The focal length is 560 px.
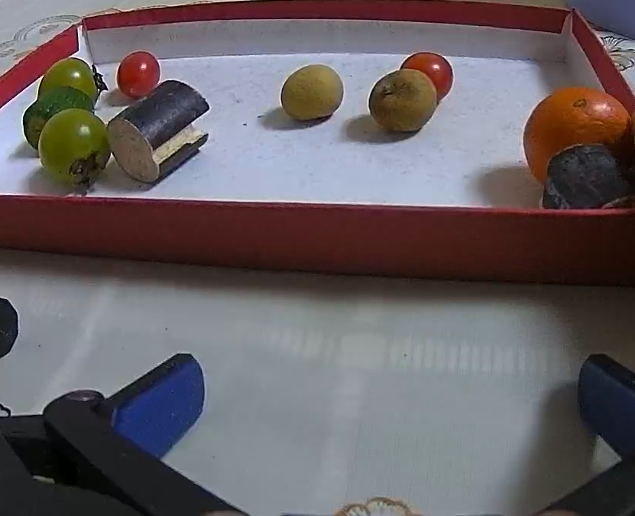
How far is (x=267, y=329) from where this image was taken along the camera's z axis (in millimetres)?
172

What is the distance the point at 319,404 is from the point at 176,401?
44 millimetres

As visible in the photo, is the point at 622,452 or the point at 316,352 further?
the point at 316,352

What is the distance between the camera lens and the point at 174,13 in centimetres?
32.4

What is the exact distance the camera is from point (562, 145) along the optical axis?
18.1 centimetres

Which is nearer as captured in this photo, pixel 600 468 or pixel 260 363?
pixel 600 468

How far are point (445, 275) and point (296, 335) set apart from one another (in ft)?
0.17

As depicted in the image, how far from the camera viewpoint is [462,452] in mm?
134

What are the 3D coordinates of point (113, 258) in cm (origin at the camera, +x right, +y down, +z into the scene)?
(-7.5, 0.1, 20.1)

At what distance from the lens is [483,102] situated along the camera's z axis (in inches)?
10.40

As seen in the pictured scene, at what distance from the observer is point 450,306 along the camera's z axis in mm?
172

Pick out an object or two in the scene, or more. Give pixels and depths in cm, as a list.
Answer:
- shallow red tray (284, 241): 17.4 cm
- yellowish round fruit (312, 92): 24.8 cm
- brownish round fruit (404, 100): 23.3 cm
- dark cut stub (591, 183): 16.3 cm
- large orange (576, 126): 17.8 cm

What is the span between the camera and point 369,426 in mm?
144

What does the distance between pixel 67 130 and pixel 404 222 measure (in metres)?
0.16

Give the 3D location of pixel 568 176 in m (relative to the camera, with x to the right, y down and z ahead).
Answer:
(0.080, -0.026, 0.169)

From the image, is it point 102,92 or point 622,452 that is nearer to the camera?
point 622,452

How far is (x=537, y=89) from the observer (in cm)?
27.4

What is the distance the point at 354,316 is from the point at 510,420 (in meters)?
0.06
